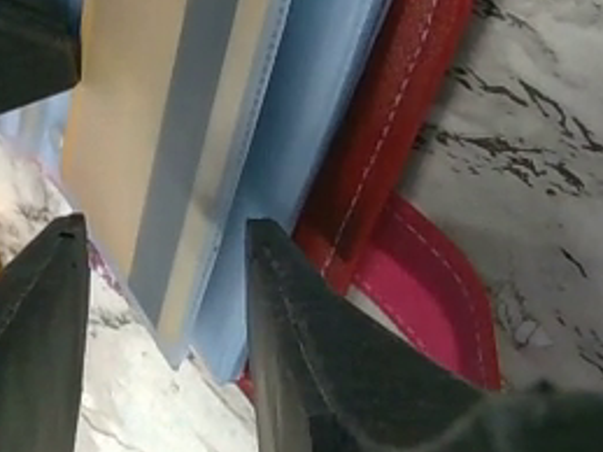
Input: what is distance of the spot at pixel (327,1) to the camera
Output: 5.0 inches
Input: The spot at pixel (327,1) is how far from the spot at pixel (131,327)?
Output: 4.8 inches
Input: Camera distance of the spot at pixel (138,182)?
Output: 6.9 inches
Input: 3 inches — is the spot at pixel (192,345) closer than that to the camera? Write 1 for yes and 0 for no.
Output: 0
Input: please estimate depth for the spot at pixel (178,297)
Output: 7.0 inches
Input: Tell me the distance from the viewpoint to the spot at pixel (98,329).
Output: 9.4 inches
